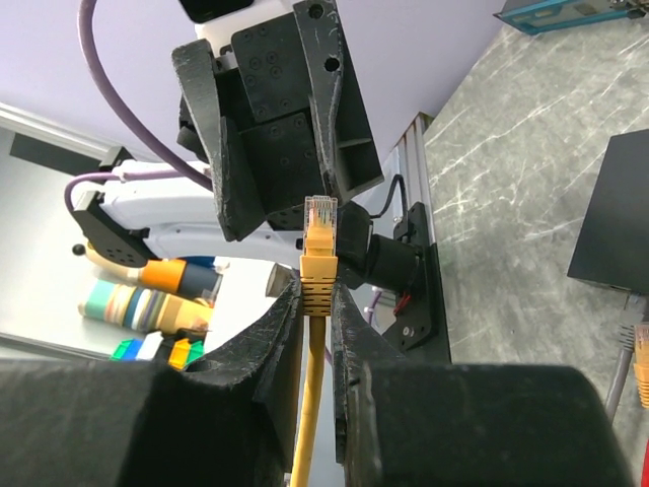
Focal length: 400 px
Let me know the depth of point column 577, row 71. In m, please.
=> 0.350
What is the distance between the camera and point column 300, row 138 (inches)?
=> 8.8
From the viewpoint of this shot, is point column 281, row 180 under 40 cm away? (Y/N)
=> Y.
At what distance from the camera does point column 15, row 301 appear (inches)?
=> 94.4
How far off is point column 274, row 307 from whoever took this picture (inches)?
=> 4.4
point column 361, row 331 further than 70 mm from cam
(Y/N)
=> Y.
